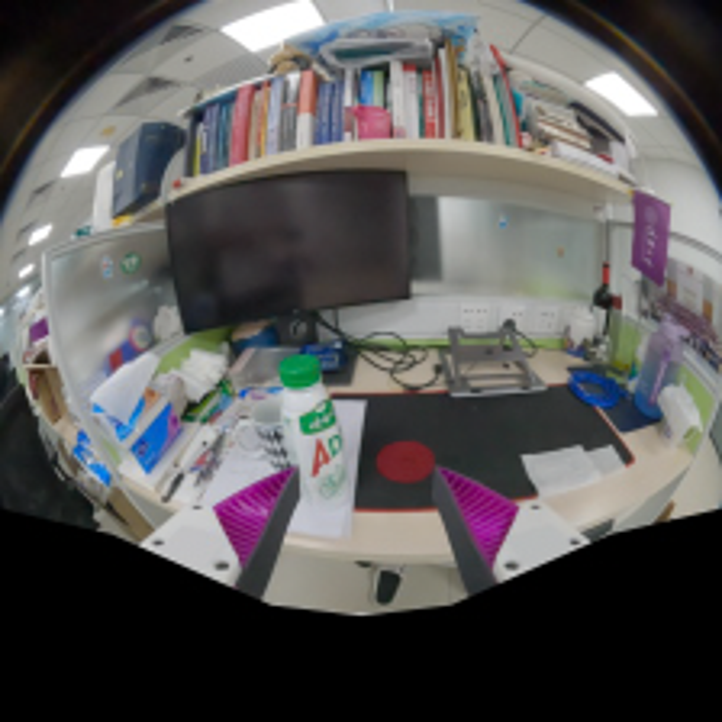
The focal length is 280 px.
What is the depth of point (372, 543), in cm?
31.8
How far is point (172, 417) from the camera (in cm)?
49.2
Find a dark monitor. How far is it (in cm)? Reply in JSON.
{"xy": [311, 243], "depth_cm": 62.1}
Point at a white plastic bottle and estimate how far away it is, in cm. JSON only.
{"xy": [314, 443], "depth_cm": 31.6}
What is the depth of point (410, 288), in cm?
74.1
